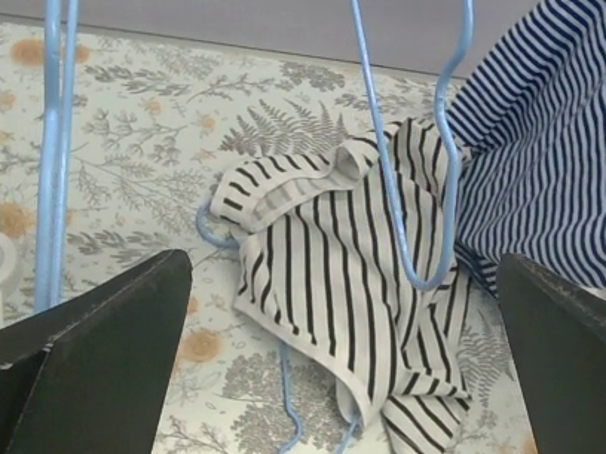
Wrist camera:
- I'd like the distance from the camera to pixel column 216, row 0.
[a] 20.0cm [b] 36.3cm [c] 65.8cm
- c
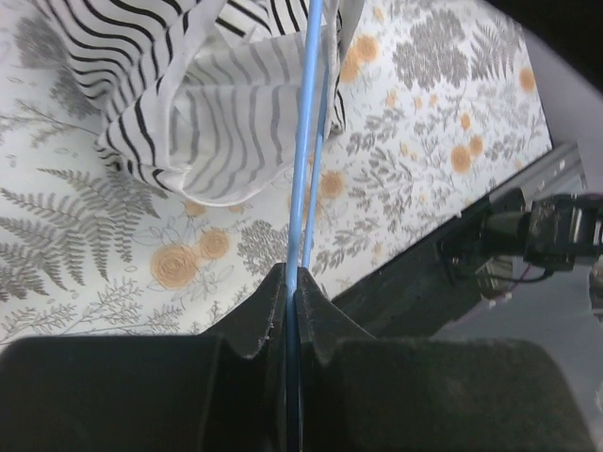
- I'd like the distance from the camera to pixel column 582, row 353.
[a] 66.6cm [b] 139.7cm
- a
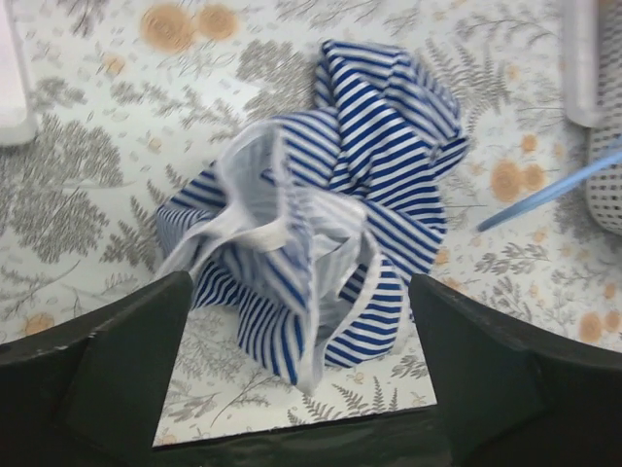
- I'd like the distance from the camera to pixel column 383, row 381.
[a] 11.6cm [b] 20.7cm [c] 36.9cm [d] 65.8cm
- c
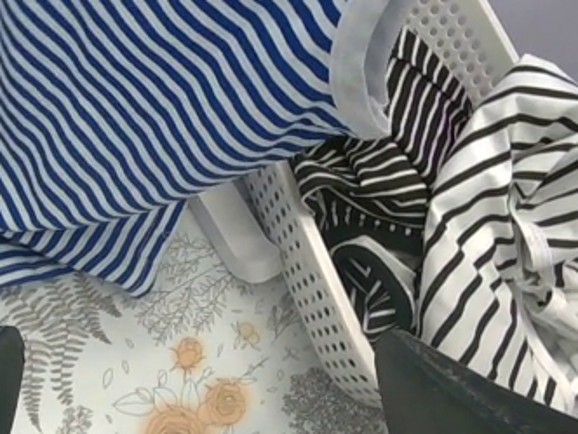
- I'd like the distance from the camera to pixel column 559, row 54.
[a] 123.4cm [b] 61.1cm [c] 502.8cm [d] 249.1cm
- b
